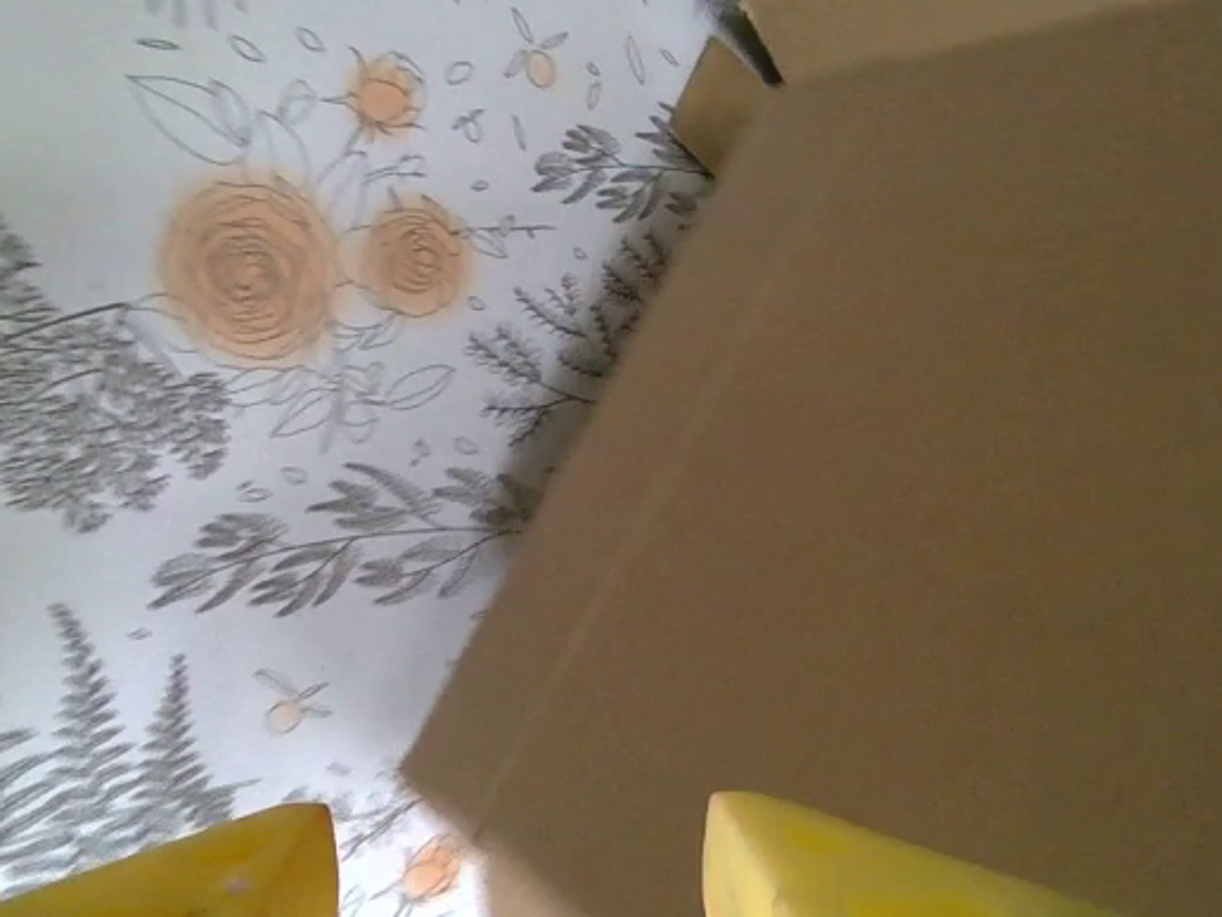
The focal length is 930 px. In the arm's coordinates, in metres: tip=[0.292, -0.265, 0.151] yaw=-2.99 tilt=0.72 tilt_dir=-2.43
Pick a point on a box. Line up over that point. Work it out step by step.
Box: pixel (924, 460)
Spot straight below the gripper: (153, 624)
Gap right in the picture ≈ 0.095 m
Gap up in the picture ≈ 0.034 m
Picture right, in the arm's axes = (cos(yaw), sin(yaw)) = (cos(-2.99), sin(-2.99)) = (-0.989, -0.151)
Picture up, in the arm's axes = (-sin(yaw), cos(yaw)) = (0.151, -0.989)
Move = gap right × picture right + gap up × picture up = 0.095 × (-0.989, -0.151) + 0.034 × (0.151, -0.989) = (-0.089, -0.048) m
Target = tip + move = (0.292, -0.265) + (-0.089, -0.048) = (0.203, -0.313) m
Distance to move = √((-0.089)² + (-0.048)²) = 0.101 m
Already lined up (within 0.02 m)? 0.101 ≥ 0.02, so no
